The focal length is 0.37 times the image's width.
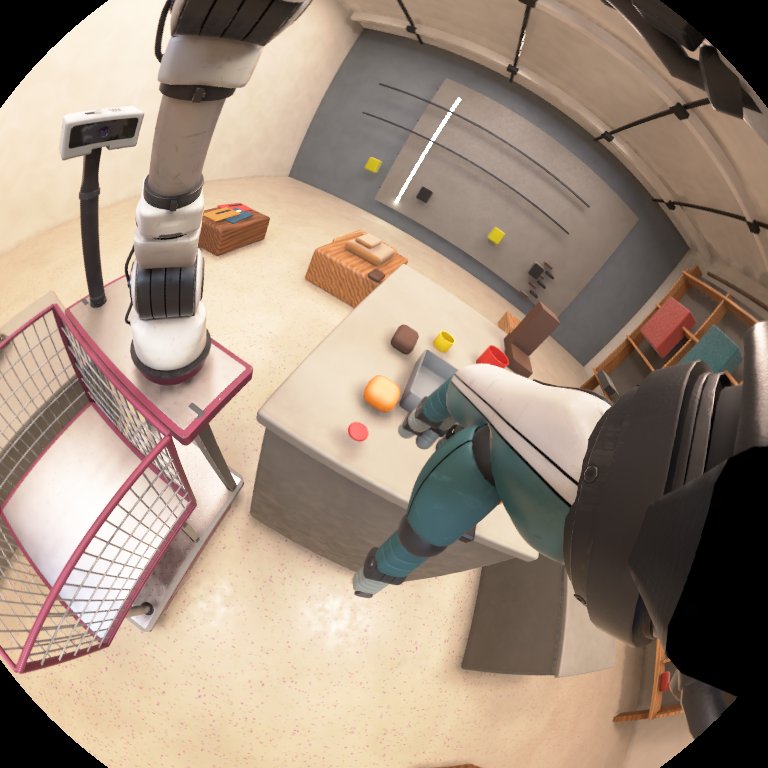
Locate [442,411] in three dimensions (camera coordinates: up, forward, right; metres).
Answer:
(-0.015, 0.157, 0.033)

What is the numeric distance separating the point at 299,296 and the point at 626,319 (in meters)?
6.486

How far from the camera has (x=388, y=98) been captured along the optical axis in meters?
3.480

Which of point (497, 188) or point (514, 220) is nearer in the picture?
point (497, 188)

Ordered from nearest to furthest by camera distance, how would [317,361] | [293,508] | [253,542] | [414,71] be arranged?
[317,361]
[293,508]
[253,542]
[414,71]

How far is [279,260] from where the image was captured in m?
2.469

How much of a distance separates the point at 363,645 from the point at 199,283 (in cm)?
141.7

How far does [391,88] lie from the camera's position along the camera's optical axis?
10.267 feet

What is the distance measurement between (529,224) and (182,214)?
5.617 meters

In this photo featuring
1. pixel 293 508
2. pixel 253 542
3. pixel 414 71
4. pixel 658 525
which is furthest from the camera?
pixel 414 71

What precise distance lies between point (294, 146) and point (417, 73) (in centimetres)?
295.1

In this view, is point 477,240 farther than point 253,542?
Yes

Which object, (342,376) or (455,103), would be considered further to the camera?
(455,103)

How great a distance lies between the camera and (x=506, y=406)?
0.080 meters

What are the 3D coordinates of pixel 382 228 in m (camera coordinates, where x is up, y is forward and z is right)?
(2.847, 4.687, -0.027)

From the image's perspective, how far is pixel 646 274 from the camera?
3.813 metres

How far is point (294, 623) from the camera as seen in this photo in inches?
33.10

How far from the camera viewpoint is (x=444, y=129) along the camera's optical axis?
3.565 m

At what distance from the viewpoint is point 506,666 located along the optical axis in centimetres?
71.9

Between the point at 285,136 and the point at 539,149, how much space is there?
4759mm

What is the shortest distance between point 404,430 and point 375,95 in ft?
21.312

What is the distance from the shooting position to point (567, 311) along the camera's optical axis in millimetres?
5021

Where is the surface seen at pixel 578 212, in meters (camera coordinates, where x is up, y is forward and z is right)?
(3.132, 3.679, 3.552)
